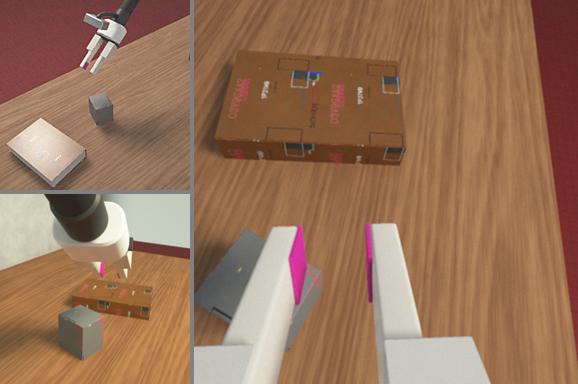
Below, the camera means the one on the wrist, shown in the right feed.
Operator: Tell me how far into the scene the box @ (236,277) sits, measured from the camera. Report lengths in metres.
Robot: 0.20
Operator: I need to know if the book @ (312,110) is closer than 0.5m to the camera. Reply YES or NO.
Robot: YES
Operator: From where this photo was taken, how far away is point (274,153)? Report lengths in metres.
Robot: 0.32
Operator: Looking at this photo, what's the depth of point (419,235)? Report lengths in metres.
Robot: 0.32
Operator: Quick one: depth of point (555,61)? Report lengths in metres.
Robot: 1.75
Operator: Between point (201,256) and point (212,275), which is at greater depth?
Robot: point (201,256)
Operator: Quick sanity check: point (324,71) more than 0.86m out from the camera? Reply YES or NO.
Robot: NO
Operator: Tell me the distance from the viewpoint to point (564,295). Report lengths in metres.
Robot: 0.31
